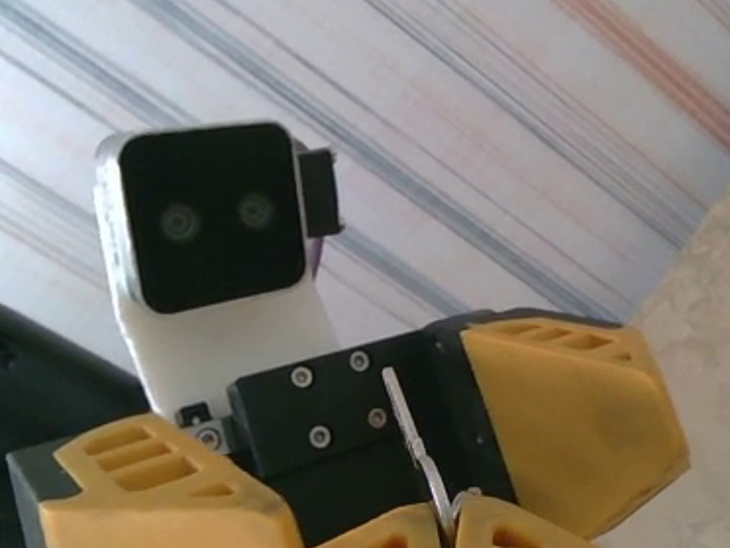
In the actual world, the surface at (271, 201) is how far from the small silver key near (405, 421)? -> 6.3 cm.
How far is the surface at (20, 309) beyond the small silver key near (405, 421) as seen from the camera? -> 50.7 cm.
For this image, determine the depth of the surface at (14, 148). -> 66.3 cm.
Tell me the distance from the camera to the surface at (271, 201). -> 19.3 cm.
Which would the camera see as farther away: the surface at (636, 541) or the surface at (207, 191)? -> The surface at (636, 541).
